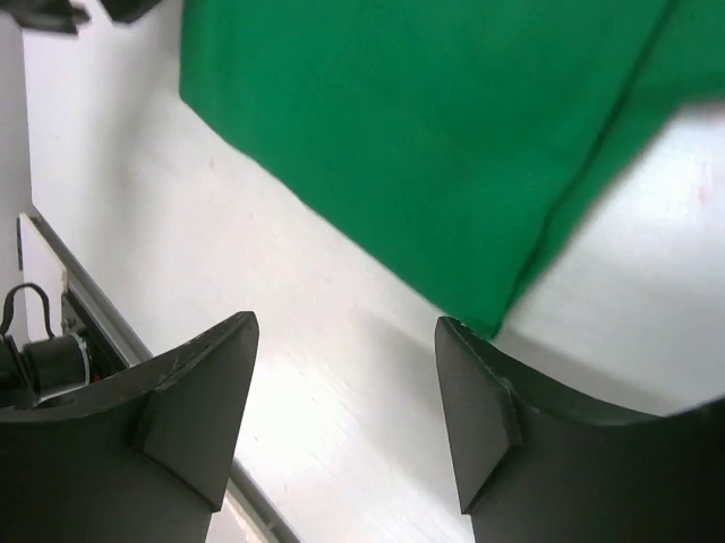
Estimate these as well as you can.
<question>distance camera the green t-shirt at 431,136</question>
<answer>18 cm</answer>
<question>distance camera the spot at pixel 502,526</question>
<answer>8 cm</answer>
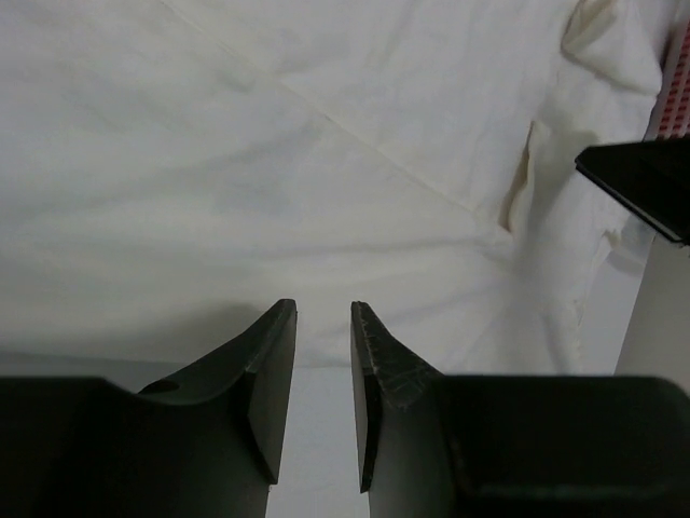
<question>distance camera the white t-shirt at 322,141</question>
<answer>19 cm</answer>
<question>distance camera the spot at pixel 615,301</question>
<answer>58 cm</answer>
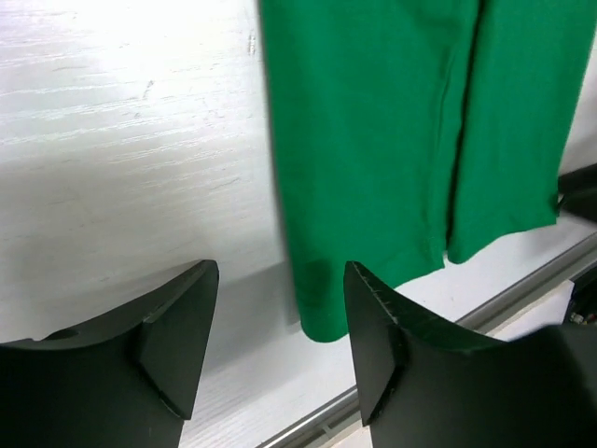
<question>distance camera the green cloth short-sleeved t-shirt at 373,139</question>
<answer>17 cm</answer>
<question>distance camera the white desk at 122,139</question>
<answer>12 cm</answer>
